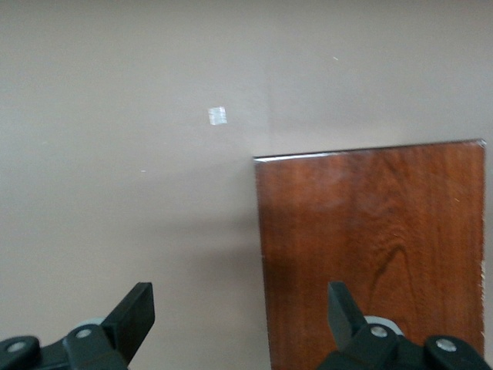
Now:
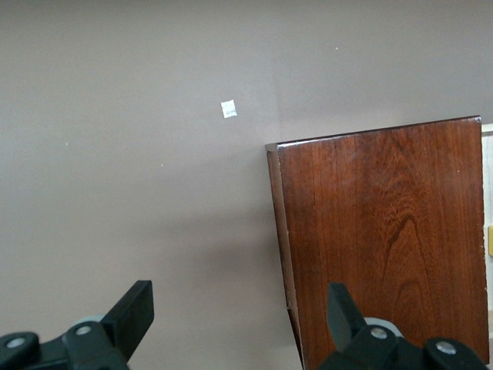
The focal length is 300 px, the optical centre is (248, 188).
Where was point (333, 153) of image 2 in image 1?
[317, 172]
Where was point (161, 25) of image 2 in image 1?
[151, 25]
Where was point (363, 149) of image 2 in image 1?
[350, 170]
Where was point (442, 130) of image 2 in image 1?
[441, 153]
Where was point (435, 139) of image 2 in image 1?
[432, 163]
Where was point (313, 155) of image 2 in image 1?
[295, 172]
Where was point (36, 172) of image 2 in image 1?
[11, 170]
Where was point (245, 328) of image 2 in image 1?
[221, 350]
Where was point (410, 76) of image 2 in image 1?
[412, 92]
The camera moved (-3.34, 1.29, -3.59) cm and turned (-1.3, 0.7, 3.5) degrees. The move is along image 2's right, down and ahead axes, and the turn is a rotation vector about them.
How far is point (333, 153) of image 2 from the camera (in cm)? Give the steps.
Match in image 1: (317, 172)
Lens distortion: small
Corrected for the turn = (317, 172) rotated by (1.3, -0.7, -3.5) degrees = (312, 161)
Parallax in x = 312 - 333 = -21 px
Pixels from centre = 312 - 248 = 64 px
Depth = (focal length × move right - pixels from centre × move ahead) / parallax = (300 × (-3.34) - 64 × (-3.59)) / (-21) = (-1002 - (-229.76)) / (-21) = -772.24 / (-21) = 36.8 cm
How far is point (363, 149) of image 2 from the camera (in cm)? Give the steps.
Match in image 1: (350, 170)
Lens distortion: small
Corrected for the turn = (350, 170) rotated by (1.3, -0.7, -3.5) degrees = (345, 157)
Parallax in x = 345 - 363 = -18 px
Pixels from centre = 345 - 248 = 97 px
Depth = (focal length × move right - pixels from centre × move ahead) / parallax = (300 × (-3.34) - 97 × (-3.59)) / (-18) = (-1002 - (-348.23)) / (-18) = -653.77 / (-18) = 36.3 cm
